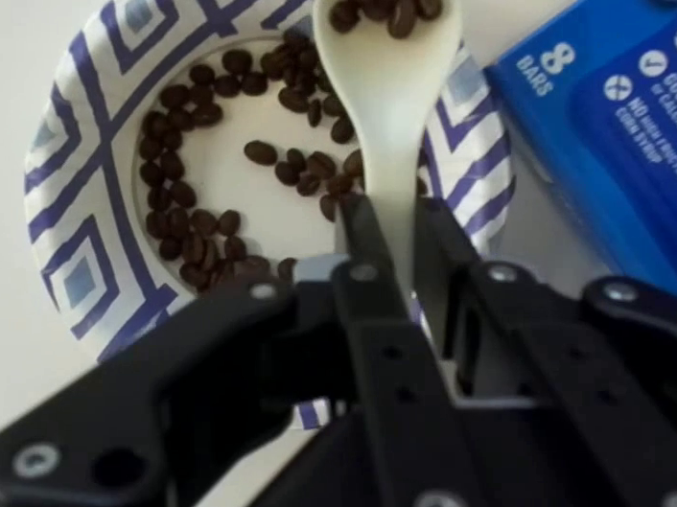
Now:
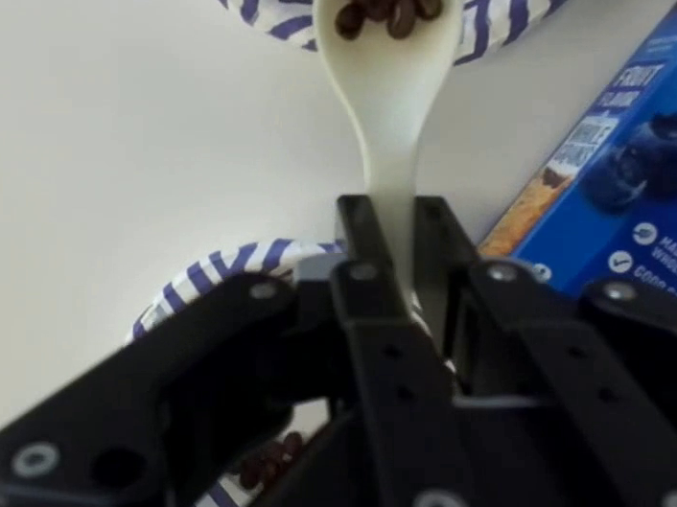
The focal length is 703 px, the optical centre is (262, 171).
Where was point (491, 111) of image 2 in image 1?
out of view
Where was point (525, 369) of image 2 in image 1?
on the gripper
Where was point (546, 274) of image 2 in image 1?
[569, 57]
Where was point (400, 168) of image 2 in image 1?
moved
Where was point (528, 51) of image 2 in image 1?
out of view
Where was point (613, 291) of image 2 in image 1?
on the gripper
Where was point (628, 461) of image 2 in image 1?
on the gripper
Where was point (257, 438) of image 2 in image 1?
on the gripper
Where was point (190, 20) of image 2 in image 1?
out of view
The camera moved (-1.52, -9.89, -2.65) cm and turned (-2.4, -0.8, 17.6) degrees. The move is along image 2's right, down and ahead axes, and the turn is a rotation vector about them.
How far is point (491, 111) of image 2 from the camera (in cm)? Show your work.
In image 1: out of view, so can't triangulate
Depth by eye ≈ 25.9 cm
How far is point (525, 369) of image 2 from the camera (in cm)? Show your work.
In image 1: it moves with the camera, so can't triangulate
Depth by eye ≈ 9.9 cm
